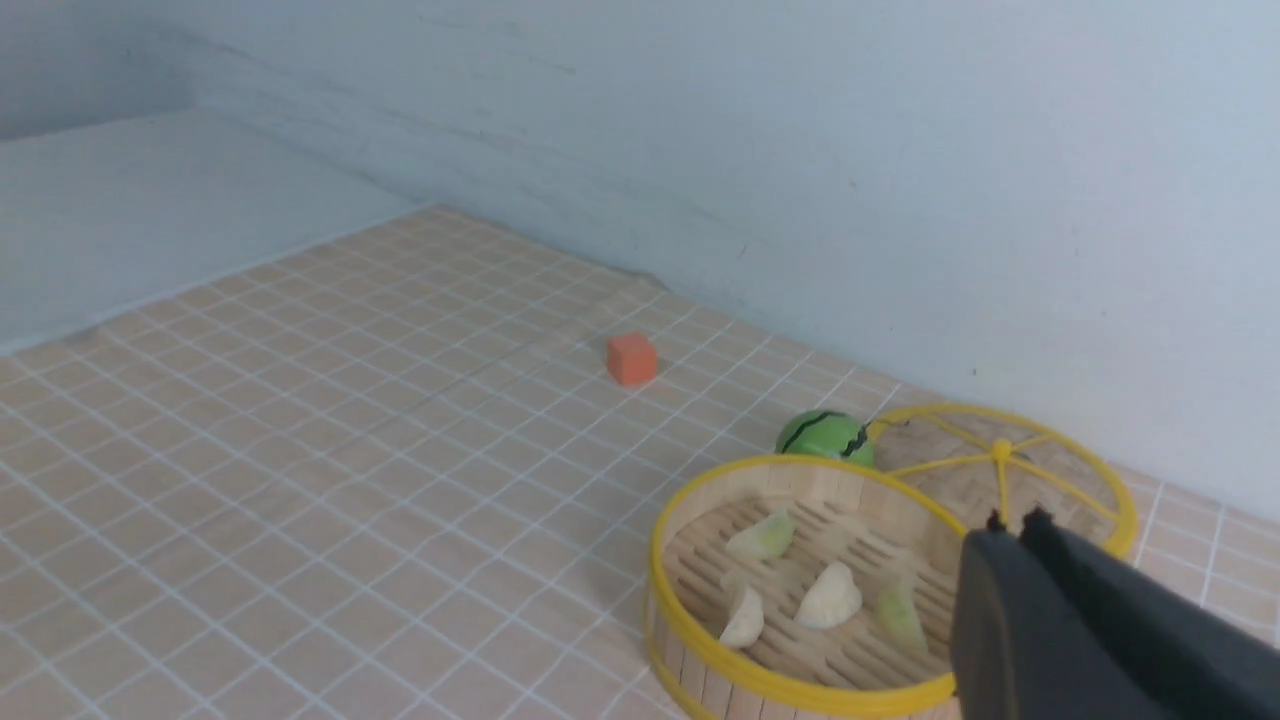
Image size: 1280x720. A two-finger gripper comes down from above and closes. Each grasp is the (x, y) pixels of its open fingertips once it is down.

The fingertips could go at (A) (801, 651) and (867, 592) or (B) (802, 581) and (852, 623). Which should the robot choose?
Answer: B

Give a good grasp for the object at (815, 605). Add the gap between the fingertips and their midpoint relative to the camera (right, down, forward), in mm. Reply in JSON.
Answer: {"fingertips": [[802, 582], [864, 616]], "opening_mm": 47, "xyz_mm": [115, 148, 604]}

